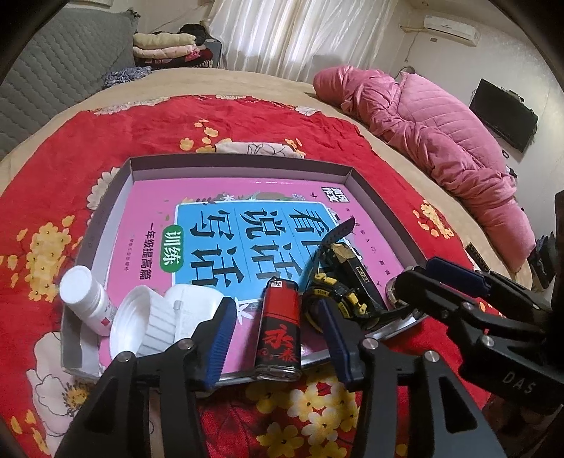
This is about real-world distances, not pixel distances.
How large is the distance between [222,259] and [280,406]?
0.12 m

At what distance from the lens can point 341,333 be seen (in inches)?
3.18

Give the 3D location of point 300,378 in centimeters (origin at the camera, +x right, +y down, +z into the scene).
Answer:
(1.5, 9.1, 12.9)

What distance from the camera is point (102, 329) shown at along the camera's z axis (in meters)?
0.09

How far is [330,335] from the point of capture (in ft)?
0.29

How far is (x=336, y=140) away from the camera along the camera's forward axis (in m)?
0.43

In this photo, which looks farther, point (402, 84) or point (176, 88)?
point (402, 84)

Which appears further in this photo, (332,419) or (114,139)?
(114,139)

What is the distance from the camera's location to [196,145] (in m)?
0.28

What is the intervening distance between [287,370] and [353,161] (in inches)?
15.62

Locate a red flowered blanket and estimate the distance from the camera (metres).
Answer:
(246, 134), 0.338 metres

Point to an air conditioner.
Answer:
[451, 26]

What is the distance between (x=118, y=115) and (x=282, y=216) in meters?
0.46

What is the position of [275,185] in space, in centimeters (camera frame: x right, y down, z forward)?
(-0.5, -7.5, 25.8)

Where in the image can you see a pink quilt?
[440,130]

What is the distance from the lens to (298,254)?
0.627 ft

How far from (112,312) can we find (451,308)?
19.5cm

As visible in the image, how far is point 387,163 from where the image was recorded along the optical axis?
46.9 cm

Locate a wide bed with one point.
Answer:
(246, 81)

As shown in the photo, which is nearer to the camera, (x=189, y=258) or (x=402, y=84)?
(x=189, y=258)

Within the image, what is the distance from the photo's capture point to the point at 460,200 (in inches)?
21.10
